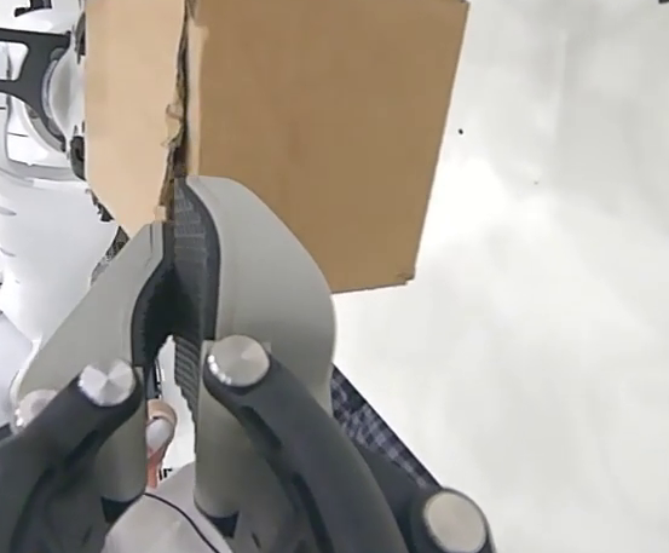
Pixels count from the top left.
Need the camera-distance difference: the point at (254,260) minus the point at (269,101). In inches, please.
-1.7
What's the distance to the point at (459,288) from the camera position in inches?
14.3
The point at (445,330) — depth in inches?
15.2
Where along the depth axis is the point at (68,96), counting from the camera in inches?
9.7
